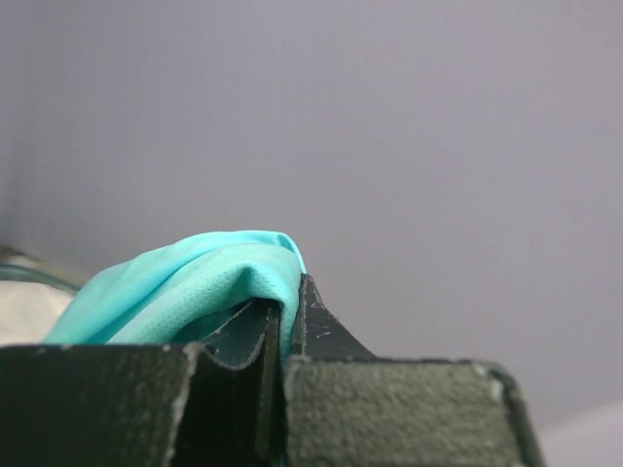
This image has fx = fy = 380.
Where along the depth axis is point (257, 353), counting from the camera?
73 mm.

What's the depth of the teal cloth at (194, 283) in this frame?
110 mm.

What's the depth to point (262, 37)?
422 mm.

From where the camera is, is point (568, 350) the more distant one compared to point (101, 132)?
Yes.

I want to know how far point (324, 98) is from the camera.
459 mm.

Is point (361, 216) nearer the camera than point (401, 134), or is it the reverse?
Point (401, 134).

Could you tell me how far apart point (361, 216) and the teal cloth at (194, 283) really are?
462 mm.

